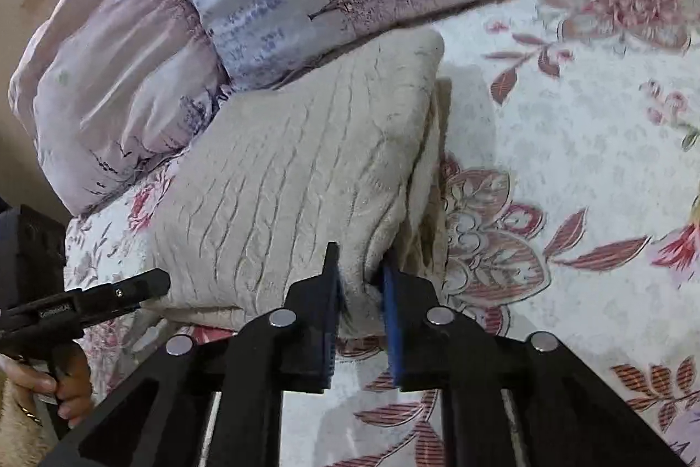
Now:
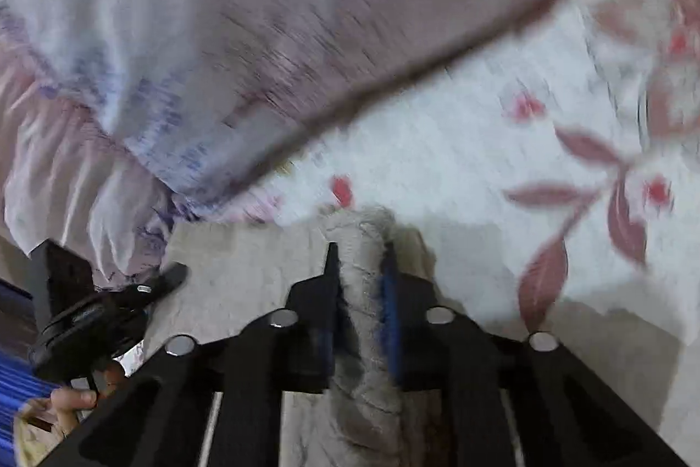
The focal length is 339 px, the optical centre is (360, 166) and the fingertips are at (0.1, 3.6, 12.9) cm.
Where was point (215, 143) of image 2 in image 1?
[294, 30]
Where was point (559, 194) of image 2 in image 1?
[512, 55]
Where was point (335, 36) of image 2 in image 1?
out of view
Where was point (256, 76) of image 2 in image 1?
out of view
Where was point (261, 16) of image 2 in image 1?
out of view
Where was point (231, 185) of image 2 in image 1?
[286, 72]
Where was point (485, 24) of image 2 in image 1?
out of view
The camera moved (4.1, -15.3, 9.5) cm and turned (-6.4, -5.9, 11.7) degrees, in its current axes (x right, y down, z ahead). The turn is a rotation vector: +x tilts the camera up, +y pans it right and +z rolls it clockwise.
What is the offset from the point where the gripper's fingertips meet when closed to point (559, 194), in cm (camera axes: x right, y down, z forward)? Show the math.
In image 1: (512, 55)
Lens distortion: too large to triangulate
Depth by eye ≈ 12.4 cm
Right of the camera ≈ 8.3 cm
Down from the camera ≈ 1.2 cm
From the fingertips = (right, down, depth) - fingertips = (8.3, 1.2, 12.4) - (0.1, 3.6, 12.9) = (8.2, -2.4, -0.5) cm
Would the fingertips close on that exact spot? no
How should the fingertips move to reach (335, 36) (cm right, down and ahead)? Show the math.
In image 1: out of view, so can't triangulate
Depth by eye ≈ 17.2 cm
Right of the camera ≈ -1.3 cm
Down from the camera ≈ -6.9 cm
From the fingertips = (right, down, depth) - fingertips = (-1.3, -6.9, 17.2) - (0.1, 3.6, 12.9) = (-1.4, -10.5, 4.3) cm
Would the fingertips close on that exact spot? no
